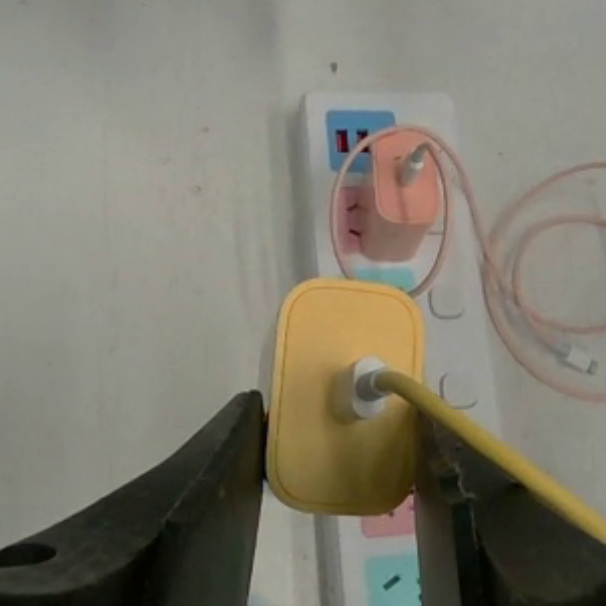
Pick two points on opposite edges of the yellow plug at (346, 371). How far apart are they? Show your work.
Physical size ≈ 4.2 cm
Edges: (337, 512), (353, 282)
Size in pixels = √((353 − 337)² + (512 − 282)²) = 231 px
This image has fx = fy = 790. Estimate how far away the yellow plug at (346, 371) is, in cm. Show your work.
Distance from the camera = focal length × physical size ÷ size in pixels = 790 × 4.2 ÷ 231 = 14.4 cm
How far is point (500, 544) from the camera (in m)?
0.080
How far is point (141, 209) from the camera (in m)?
0.380
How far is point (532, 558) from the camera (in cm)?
7.4
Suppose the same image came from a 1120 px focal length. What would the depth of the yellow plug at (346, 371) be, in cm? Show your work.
Distance from the camera = focal length × physical size ÷ size in pixels = 1120 × 4.2 ÷ 231 = 20.4 cm
